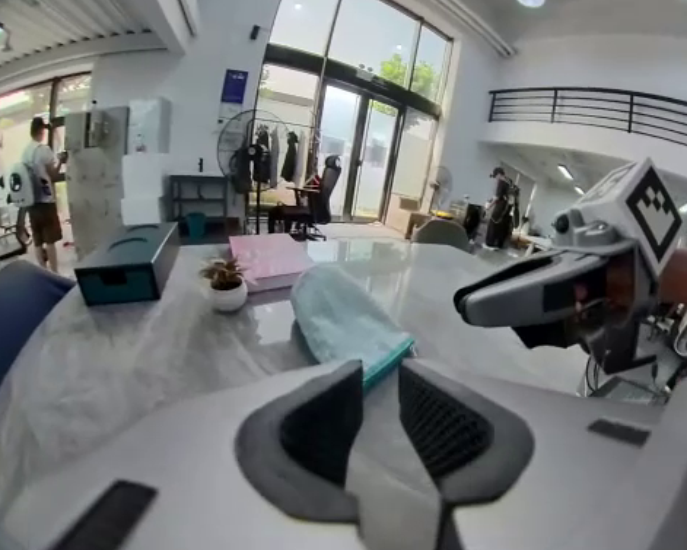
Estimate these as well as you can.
estimated depth of the point at (x=307, y=221): 2.64 m.
pouch (x, y): (x=346, y=321)
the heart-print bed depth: Not in the image.
